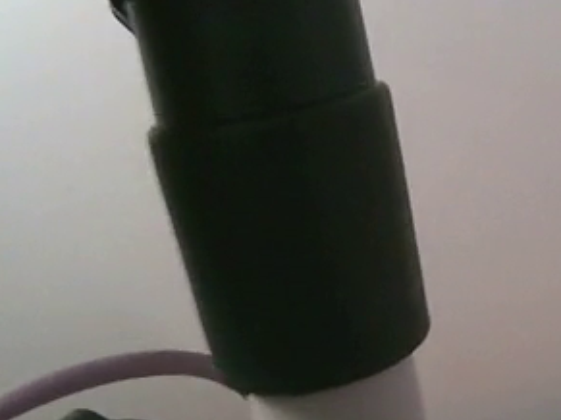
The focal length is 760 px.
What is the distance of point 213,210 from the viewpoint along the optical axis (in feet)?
0.256

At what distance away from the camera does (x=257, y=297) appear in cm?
7.8

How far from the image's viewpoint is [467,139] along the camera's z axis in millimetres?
734

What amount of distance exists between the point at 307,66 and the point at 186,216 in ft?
0.066

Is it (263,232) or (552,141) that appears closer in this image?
(263,232)

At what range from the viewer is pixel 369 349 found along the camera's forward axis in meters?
0.079

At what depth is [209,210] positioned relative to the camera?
78 millimetres

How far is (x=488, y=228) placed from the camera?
2.465 ft

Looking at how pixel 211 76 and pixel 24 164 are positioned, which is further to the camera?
pixel 24 164

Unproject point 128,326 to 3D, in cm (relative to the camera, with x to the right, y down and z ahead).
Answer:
(-14.3, 11.4, 75.5)

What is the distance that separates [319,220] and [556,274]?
2.451 ft

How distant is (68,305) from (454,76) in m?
0.426

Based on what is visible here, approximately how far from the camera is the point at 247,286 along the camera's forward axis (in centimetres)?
7.8

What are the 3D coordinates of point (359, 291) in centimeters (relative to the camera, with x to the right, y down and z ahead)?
(0.8, 0.8, 7.7)

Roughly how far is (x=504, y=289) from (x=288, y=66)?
734 mm

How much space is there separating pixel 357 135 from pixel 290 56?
0.010 m

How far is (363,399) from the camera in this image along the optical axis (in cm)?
8.0

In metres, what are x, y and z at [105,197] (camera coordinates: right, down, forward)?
(-0.157, -0.010, 0.732)

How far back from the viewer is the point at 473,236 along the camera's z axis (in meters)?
0.752

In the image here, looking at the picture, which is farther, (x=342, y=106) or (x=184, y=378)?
(x=184, y=378)
